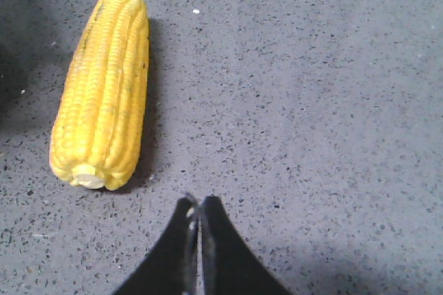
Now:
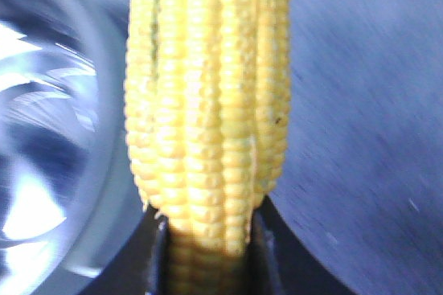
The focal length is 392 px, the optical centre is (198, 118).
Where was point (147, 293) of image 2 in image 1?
on the gripper
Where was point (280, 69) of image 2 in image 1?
moved
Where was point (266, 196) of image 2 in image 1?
on the gripper
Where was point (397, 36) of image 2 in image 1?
out of view
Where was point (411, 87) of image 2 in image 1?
out of view
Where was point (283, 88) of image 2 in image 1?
moved
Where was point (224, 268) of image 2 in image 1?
on the gripper
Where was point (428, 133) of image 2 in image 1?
[241, 21]
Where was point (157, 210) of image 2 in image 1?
moved
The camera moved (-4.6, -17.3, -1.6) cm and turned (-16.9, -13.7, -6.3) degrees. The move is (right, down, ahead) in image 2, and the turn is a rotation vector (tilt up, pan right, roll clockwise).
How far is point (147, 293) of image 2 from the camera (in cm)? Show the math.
Same point in image 1: it moves with the camera, so can't triangulate
Estimated depth ~ 6.9 cm
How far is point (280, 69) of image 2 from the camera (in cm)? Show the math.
Same point in image 1: it moved, so can't triangulate
Estimated depth ~ 9.7 cm
